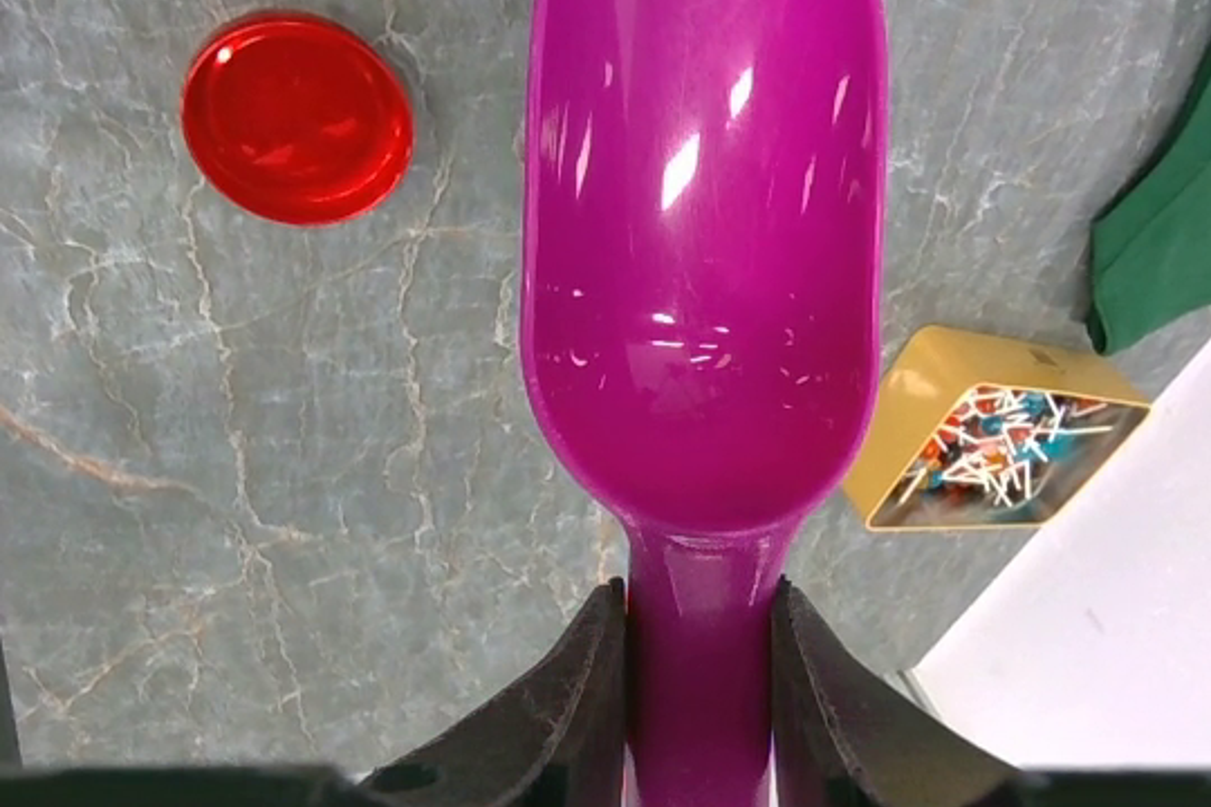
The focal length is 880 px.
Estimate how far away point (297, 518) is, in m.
0.397
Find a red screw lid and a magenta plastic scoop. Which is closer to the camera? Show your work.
Red screw lid: pixel (297, 119), depth ≈ 26.9 cm
Magenta plastic scoop: pixel (709, 77), depth ≈ 12.9 cm
Compare the depths: 12.9 < 26.9
Answer: magenta plastic scoop
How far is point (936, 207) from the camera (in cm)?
42.1
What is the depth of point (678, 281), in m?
0.136
